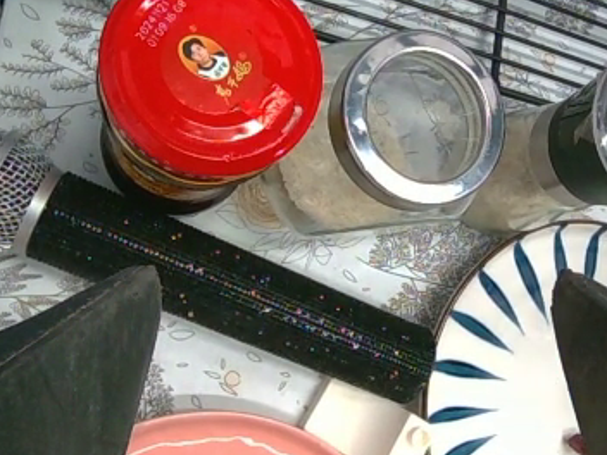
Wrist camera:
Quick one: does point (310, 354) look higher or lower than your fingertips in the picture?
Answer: Lower
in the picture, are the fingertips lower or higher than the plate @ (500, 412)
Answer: Higher
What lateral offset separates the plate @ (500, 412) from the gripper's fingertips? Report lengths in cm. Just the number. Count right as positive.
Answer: 7.5
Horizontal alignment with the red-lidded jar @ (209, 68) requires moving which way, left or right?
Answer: left
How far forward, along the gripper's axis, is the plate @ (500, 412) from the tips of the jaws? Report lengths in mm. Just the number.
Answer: 64
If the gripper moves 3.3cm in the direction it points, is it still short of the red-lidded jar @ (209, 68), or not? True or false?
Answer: True
